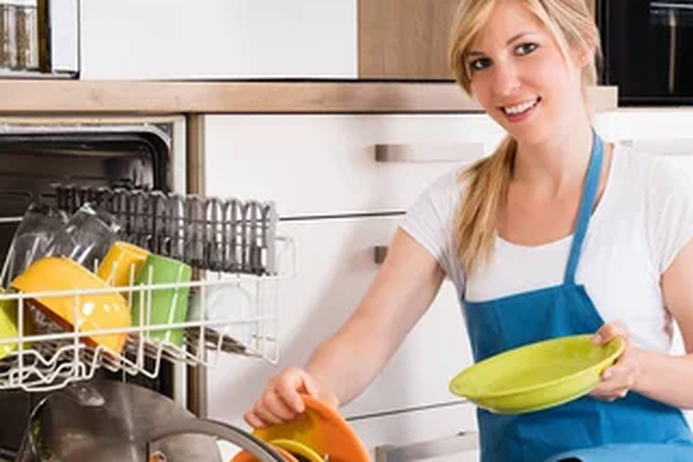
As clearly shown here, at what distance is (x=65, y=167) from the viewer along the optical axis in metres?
2.14

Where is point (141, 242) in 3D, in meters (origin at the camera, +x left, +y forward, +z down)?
(0.22, 1.84, 0.01)

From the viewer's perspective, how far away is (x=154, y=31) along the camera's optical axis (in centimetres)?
260

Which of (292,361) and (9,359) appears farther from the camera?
(292,361)

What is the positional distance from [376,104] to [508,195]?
201 mm

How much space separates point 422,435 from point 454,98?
45cm

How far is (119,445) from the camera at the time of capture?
1.85 meters

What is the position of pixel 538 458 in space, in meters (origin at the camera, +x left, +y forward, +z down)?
(-0.23, 2.03, 0.27)

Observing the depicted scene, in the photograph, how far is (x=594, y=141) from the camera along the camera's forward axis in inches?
83.8

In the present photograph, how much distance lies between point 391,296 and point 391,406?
8.0 inches

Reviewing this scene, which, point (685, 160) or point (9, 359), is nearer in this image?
point (9, 359)

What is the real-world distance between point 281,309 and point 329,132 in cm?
23

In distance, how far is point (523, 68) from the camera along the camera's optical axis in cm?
205

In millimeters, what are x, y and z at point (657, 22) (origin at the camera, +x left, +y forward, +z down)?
(-495, 2743, -331)

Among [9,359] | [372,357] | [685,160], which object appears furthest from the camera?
[685,160]

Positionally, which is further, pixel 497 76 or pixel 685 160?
pixel 685 160

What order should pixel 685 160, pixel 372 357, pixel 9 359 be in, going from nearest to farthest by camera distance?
pixel 9 359 < pixel 372 357 < pixel 685 160

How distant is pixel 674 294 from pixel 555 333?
0.15 meters

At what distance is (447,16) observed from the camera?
2896mm

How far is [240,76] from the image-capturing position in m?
2.74

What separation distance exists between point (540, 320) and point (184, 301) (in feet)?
1.88

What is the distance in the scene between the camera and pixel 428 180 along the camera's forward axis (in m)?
2.25

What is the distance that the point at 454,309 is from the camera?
2304 millimetres
